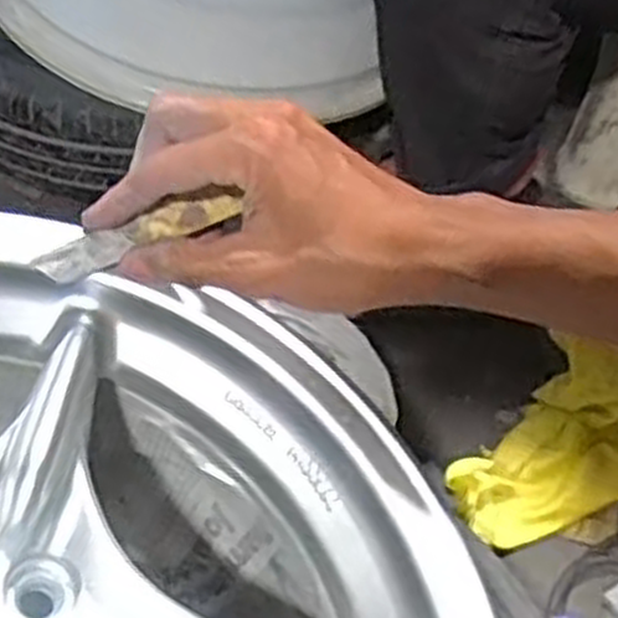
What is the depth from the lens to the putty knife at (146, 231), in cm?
44.0
